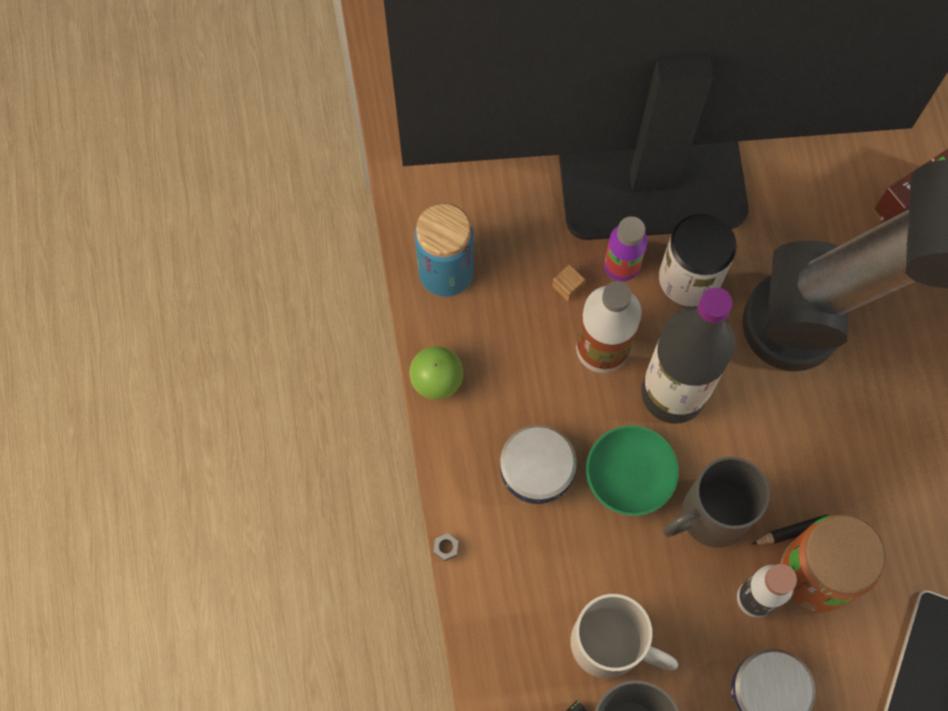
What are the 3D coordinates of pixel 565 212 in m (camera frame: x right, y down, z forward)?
(0.110, -0.172, 1.680)

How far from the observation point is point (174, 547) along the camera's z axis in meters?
2.249

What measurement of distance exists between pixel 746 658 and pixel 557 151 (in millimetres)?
608

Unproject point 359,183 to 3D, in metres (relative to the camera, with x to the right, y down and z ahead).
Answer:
(-0.201, -0.301, 2.447)

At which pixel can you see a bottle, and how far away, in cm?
(766,590), 143.0 cm

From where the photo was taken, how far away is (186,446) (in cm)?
230.1

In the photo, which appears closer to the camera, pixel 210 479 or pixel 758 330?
pixel 758 330

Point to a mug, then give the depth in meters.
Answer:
[615, 637], 1.526 meters

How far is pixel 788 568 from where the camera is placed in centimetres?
141.6

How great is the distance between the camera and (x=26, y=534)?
2256 mm

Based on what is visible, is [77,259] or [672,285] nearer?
[672,285]

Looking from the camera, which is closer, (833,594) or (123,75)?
(833,594)

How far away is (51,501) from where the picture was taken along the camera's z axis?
227.3 centimetres

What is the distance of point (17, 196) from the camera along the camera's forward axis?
2.441 metres

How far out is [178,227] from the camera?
2422 mm

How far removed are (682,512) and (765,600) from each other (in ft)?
0.517

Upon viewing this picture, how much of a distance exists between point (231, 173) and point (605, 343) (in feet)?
3.718

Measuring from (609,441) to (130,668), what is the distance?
100.0 cm

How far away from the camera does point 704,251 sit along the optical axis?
155.2 centimetres
